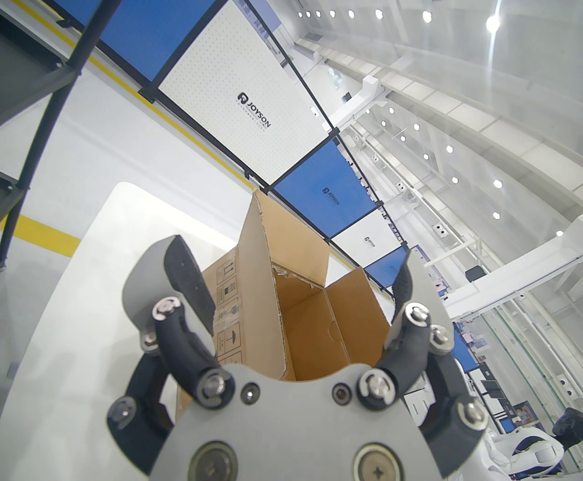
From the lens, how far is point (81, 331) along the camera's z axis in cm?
27.0

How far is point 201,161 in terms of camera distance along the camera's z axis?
201.0 cm

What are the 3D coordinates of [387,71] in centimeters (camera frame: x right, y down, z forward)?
(246.6, -466.8, 575.9)

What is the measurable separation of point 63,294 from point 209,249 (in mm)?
298

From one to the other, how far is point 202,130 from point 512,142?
18.097 ft

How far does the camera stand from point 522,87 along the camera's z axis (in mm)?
3359

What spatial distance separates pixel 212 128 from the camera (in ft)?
7.163

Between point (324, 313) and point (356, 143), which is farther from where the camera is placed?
point (356, 143)

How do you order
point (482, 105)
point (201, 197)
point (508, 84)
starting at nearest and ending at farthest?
point (201, 197) < point (508, 84) < point (482, 105)

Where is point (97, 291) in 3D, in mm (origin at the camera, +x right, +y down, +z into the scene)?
(-299, 75, 310)

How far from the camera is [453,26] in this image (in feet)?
12.092

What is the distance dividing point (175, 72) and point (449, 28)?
5199 millimetres

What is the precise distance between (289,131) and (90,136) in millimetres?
1694

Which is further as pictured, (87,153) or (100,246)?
(87,153)

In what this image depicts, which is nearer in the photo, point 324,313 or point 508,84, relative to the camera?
point 324,313

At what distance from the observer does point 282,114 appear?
7.188 ft

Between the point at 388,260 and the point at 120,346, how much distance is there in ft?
14.307

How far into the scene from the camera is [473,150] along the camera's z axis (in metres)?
4.926

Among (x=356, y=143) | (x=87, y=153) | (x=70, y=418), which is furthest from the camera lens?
(x=356, y=143)

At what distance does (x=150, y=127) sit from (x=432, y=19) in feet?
18.906

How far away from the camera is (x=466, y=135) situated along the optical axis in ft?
16.080

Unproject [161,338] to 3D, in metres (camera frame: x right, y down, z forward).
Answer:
(-0.045, 0.033, 0.070)

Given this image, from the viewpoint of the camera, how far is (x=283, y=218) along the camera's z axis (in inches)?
19.04
